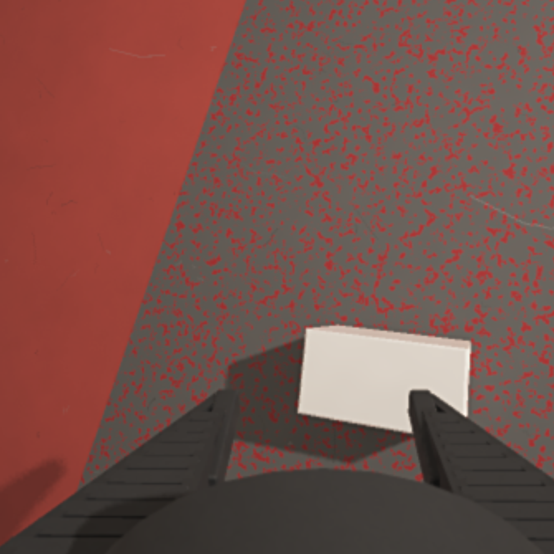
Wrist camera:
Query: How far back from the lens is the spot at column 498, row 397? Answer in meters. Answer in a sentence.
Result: The distance between the lens and the spot at column 498, row 397 is 0.238 meters.
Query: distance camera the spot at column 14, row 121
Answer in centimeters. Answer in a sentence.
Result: From the viewpoint of this photo, the spot at column 14, row 121 is 36.1 centimeters away.
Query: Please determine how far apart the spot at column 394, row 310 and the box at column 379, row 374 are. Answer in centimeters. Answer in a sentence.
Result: The real-world distance between the spot at column 394, row 310 and the box at column 379, row 374 is approximately 5.8 centimeters.
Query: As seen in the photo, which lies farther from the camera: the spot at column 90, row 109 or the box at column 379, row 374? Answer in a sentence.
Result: Looking at the spot at column 90, row 109 and the box at column 379, row 374, the one further back is the spot at column 90, row 109.
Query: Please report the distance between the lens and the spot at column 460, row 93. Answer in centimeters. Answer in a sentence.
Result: The distance from the camera to the spot at column 460, row 93 is 24.9 centimeters.
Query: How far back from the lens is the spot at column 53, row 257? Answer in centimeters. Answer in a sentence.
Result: Relative to the camera, the spot at column 53, row 257 sits at a depth of 33.9 centimeters.
